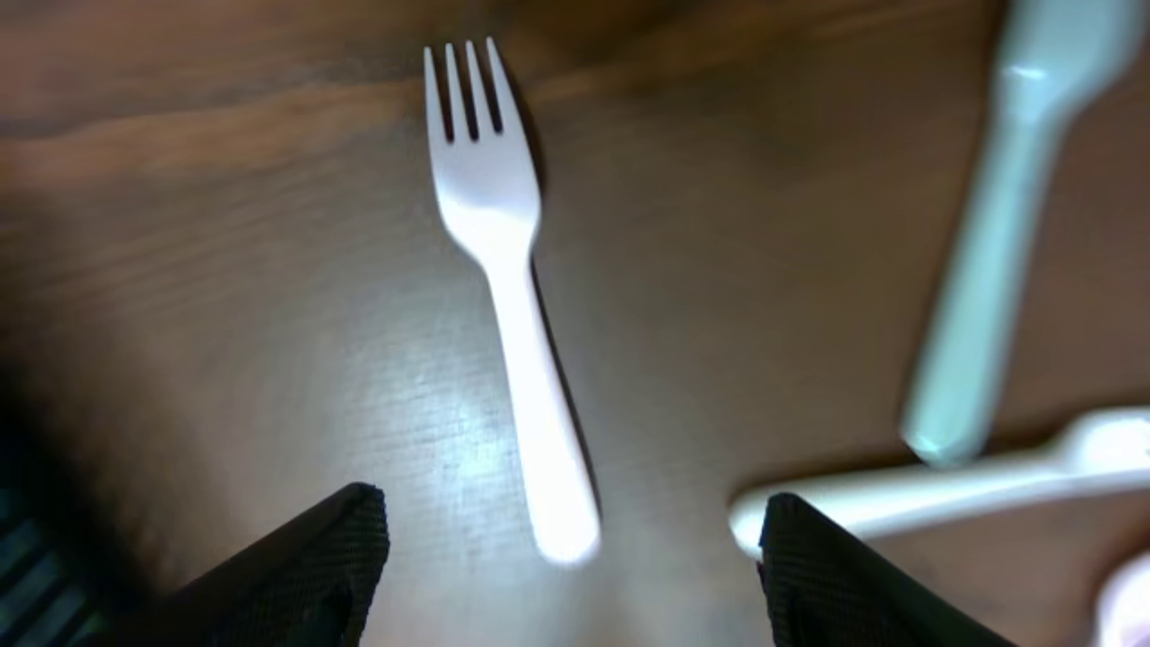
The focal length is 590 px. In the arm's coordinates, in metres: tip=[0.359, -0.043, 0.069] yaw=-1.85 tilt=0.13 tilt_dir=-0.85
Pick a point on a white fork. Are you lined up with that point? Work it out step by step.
White fork: at (480, 168)
Going straight down, the gripper lands at: (550, 352)
Error right in the picture ≈ -0.018 m
Error up in the picture ≈ 0.053 m
Picture right, in the arm's axes = (cos(yaw), sin(yaw)) = (cos(-1.85), sin(-1.85)) = (-0.276, -0.961)
Picture up, in the arm's axes = (-sin(yaw), cos(yaw)) = (0.961, -0.276)
Move = error right × picture right + error up × picture up = -0.018 × (-0.276, -0.961) + 0.053 × (0.961, -0.276) = (0.056, 0.003) m
New position = tip + move = (0.359, -0.043) + (0.056, 0.003) = (0.415, -0.040) m
Distance to move = √(0.056² + 0.003²) = 0.056 m
Lined up (within 0.02 m)? 0.056 ≥ 0.02, so no
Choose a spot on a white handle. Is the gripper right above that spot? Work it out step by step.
White handle: at (557, 484)
Going straight down, the gripper lands at: (550, 352)
Error right in the picture ≈ 0.002 m
Error up in the picture ≈ -0.046 m
Picture right, in the arm's axes = (cos(yaw), sin(yaw)) = (cos(-1.85), sin(-1.85)) = (-0.276, -0.961)
Picture up, in the arm's axes = (-sin(yaw), cos(yaw)) = (0.961, -0.276)
Move = error right × picture right + error up × picture up = 0.002 × (-0.276, -0.961) + (-0.046) × (0.961, -0.276) = (-0.045, 0.011) m
New position = tip + move = (0.359, -0.043) + (-0.045, 0.011) = (0.314, -0.032) m
Distance to move = √((-0.045)² + 0.011²) = 0.046 m
Lined up (within 0.02 m)? 0.046 ≥ 0.02, so no
